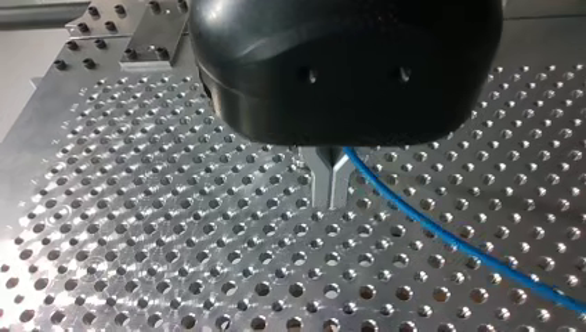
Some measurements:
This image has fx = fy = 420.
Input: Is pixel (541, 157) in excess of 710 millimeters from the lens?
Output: no
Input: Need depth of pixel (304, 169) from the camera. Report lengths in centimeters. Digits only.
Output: 29.7
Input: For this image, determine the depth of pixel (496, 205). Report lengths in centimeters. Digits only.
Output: 26.8
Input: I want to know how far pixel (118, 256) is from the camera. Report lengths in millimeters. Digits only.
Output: 271
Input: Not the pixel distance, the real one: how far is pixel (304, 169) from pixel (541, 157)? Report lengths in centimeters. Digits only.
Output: 15.9
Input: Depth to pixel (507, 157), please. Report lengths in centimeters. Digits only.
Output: 28.7
